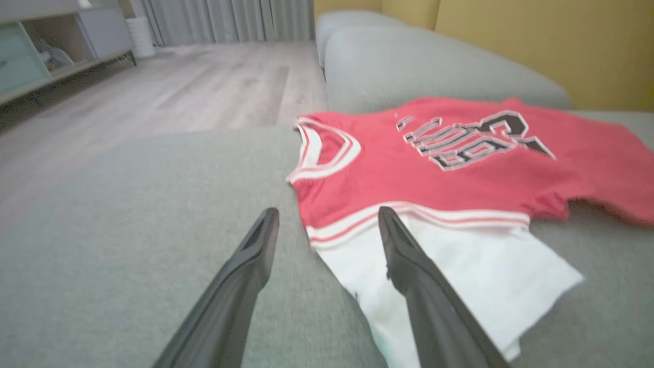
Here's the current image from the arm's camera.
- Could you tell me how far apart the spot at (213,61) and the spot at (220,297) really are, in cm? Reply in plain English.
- approx 277.8 cm
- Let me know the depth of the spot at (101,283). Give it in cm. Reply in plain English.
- 16.0 cm from the camera.
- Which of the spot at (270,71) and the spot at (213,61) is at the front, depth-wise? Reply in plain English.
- The spot at (270,71).
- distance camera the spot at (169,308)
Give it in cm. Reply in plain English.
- Roughly 14.6 cm.
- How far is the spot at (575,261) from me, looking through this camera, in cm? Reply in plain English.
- It's 15.8 cm away.
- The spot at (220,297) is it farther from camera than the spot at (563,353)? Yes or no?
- no
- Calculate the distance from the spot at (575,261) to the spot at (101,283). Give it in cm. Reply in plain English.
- Close to 31.5 cm.
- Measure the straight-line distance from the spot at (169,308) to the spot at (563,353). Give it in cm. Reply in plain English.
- ~21.7 cm
